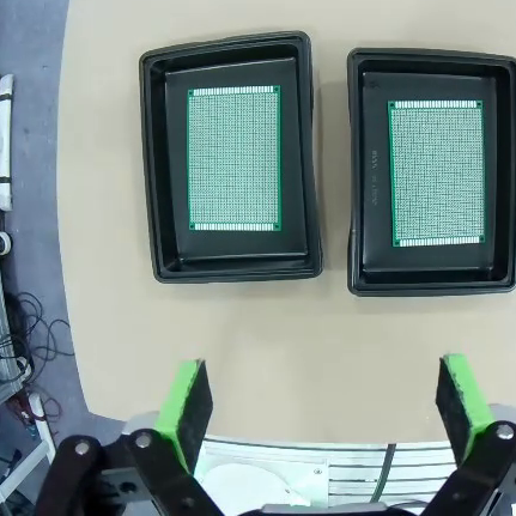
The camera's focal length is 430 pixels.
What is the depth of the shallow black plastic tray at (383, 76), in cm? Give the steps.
Actual size ~ 19.0 cm
Edges: (434, 50), (434, 295)
Apparent size = 295 - 50 = 245 px
Distance from the camera = focal length * actual size / apparent size = 430 * 19.0 / 245 = 33.3 cm
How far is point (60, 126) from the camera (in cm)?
35.0
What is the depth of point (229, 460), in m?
0.544
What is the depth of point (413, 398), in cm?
37.8
